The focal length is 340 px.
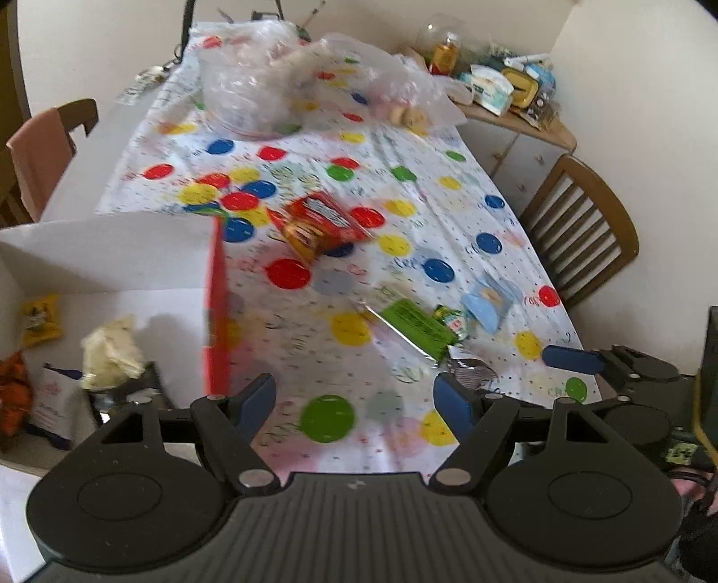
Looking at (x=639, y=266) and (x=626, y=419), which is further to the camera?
(x=639, y=266)

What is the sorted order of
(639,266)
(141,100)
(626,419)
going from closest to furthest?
1. (626,419)
2. (141,100)
3. (639,266)

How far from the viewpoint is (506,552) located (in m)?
0.038

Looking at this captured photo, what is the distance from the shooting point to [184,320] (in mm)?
307

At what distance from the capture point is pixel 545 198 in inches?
40.89

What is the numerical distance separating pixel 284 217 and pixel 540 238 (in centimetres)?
105.8

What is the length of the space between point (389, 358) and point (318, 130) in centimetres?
43.1

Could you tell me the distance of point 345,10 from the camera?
2.290 feet

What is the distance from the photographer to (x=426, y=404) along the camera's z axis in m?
0.324

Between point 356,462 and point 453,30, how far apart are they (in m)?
1.103

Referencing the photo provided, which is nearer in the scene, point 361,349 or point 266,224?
point 361,349

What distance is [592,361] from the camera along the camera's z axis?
0.686ft

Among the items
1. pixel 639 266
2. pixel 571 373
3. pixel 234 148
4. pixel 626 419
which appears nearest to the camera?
pixel 626 419

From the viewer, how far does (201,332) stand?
0.305m

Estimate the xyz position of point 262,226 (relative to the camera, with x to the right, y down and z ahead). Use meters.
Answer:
(-0.115, -0.089, 0.399)

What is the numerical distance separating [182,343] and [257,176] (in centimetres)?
27.0

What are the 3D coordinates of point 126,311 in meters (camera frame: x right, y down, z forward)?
(-0.239, 0.014, 0.293)

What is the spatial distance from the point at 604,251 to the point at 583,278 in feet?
0.412

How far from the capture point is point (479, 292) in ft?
1.347

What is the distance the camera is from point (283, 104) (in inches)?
18.19

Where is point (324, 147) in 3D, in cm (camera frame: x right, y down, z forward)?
(-5.1, -25.2, 52.1)

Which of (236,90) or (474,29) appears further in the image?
(474,29)

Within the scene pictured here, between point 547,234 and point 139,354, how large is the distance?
48.99 inches
